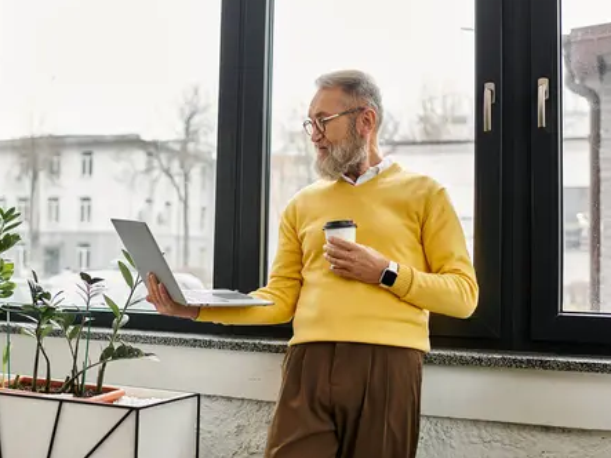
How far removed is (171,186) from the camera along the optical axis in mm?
2678

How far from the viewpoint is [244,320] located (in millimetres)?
2059

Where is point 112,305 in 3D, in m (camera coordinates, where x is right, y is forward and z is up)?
(-0.55, 2.27, -0.22)

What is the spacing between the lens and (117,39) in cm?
280

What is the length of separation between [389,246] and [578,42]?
804 millimetres

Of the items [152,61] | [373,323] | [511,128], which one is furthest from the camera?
[152,61]

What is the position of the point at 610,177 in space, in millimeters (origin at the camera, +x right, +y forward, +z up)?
(807, 2124, 137)

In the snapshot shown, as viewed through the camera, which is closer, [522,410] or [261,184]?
[522,410]

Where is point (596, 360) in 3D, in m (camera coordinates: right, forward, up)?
(0.73, 2.01, -0.33)

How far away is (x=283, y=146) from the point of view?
8.24ft

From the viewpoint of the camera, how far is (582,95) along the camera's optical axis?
2154mm

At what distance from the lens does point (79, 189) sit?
112 inches

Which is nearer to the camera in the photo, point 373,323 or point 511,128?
point 373,323

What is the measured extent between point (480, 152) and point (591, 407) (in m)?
0.73

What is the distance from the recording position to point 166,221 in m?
2.68

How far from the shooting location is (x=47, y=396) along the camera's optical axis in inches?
86.6

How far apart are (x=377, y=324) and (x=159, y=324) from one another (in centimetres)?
98

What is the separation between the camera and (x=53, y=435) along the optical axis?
2.16 meters

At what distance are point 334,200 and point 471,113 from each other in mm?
536

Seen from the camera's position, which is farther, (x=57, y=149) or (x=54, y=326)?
(x=57, y=149)

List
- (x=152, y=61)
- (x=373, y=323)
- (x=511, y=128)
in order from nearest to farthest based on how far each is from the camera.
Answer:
(x=373, y=323), (x=511, y=128), (x=152, y=61)

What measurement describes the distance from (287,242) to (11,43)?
1551mm

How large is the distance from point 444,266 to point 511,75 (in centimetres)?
64
